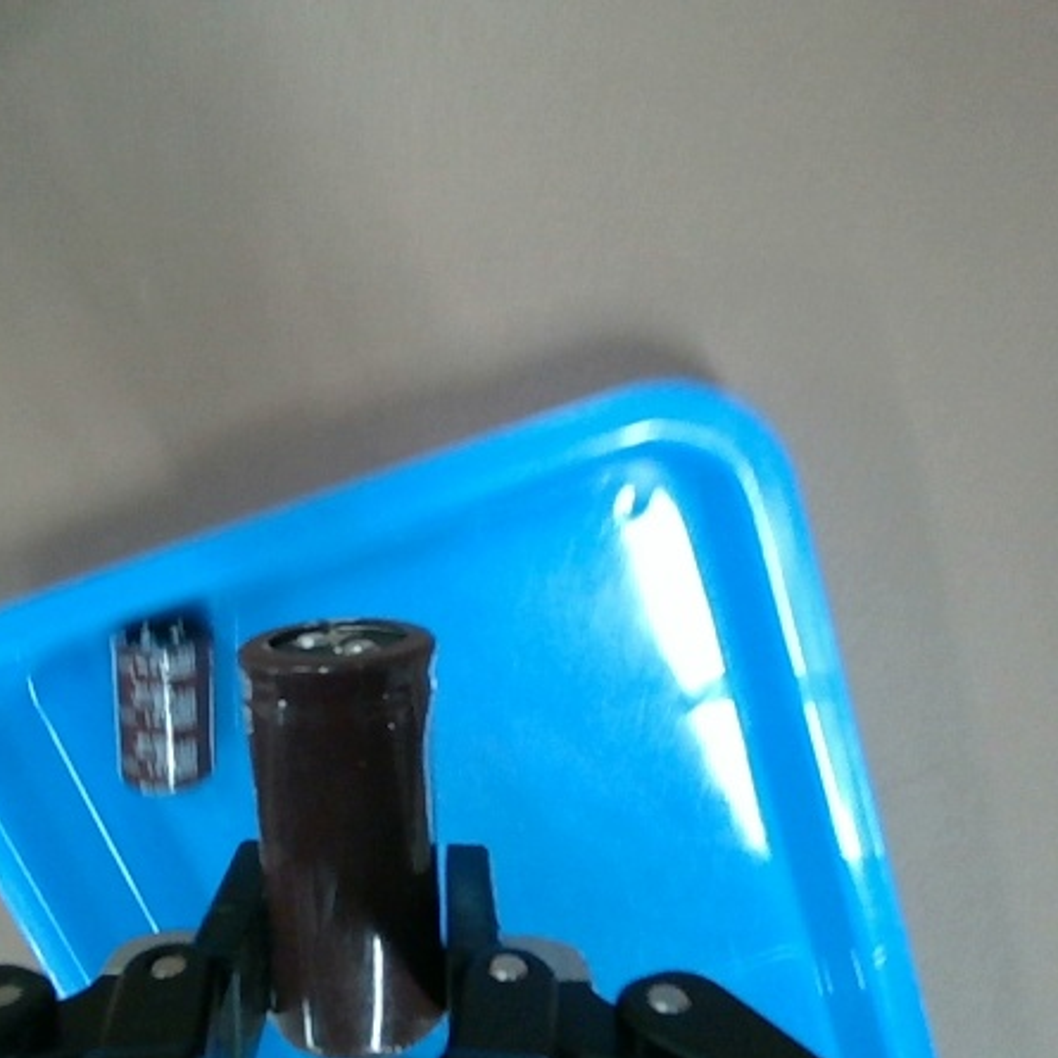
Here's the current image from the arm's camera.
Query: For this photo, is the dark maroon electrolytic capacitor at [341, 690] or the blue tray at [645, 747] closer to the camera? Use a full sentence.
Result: Between the dark maroon electrolytic capacitor at [341, 690] and the blue tray at [645, 747], the one that comes first in depth is the dark maroon electrolytic capacitor.
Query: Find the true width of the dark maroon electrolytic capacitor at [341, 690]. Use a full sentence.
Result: Width-wise, the dark maroon electrolytic capacitor at [341, 690] comes in at 25 mm.
